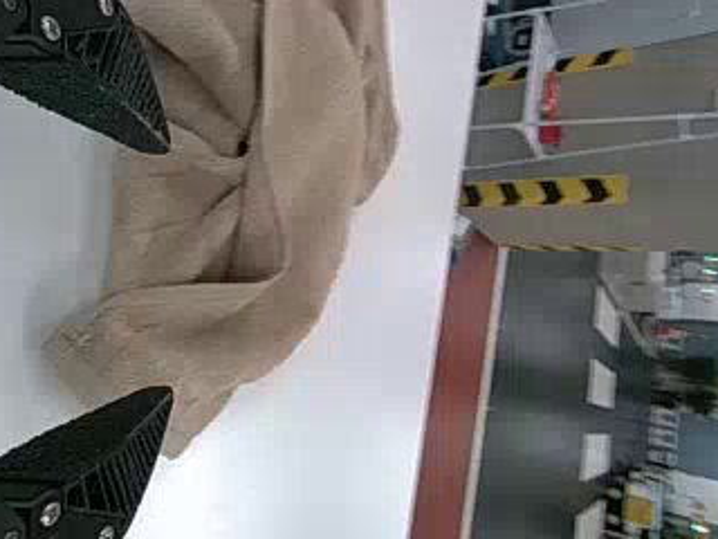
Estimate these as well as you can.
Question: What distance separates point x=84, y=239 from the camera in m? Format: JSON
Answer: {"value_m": 0.26}

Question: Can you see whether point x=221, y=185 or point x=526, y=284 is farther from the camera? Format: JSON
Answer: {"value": "point x=526, y=284"}

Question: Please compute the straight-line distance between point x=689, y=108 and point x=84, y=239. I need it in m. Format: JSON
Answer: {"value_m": 2.37}

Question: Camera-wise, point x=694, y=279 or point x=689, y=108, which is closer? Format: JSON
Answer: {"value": "point x=689, y=108"}

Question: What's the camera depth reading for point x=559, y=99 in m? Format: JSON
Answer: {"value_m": 2.32}

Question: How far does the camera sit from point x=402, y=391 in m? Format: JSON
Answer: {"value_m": 0.54}

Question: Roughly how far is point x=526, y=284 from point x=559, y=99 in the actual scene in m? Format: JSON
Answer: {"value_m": 1.66}

